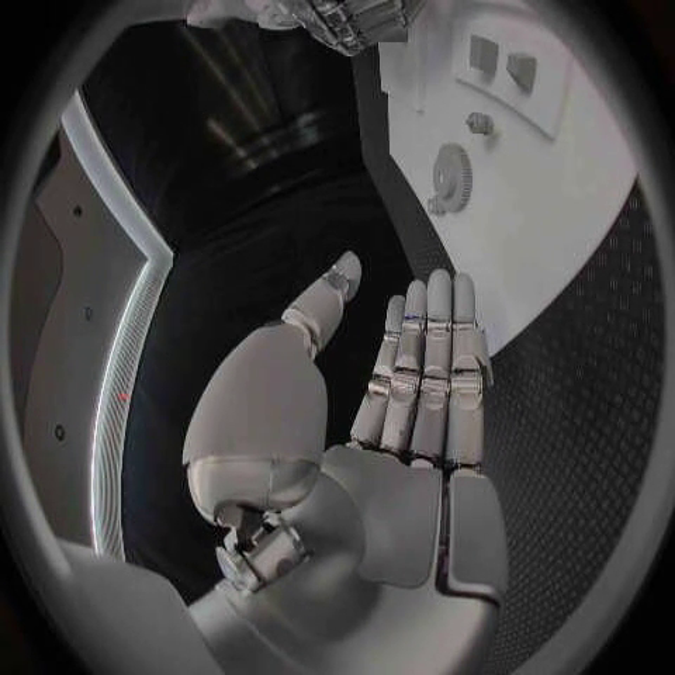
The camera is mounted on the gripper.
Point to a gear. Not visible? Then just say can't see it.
(x=450, y=175)
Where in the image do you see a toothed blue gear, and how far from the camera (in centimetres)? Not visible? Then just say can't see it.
can't see it
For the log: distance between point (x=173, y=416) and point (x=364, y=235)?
133.3 cm
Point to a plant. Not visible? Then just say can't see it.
can't see it
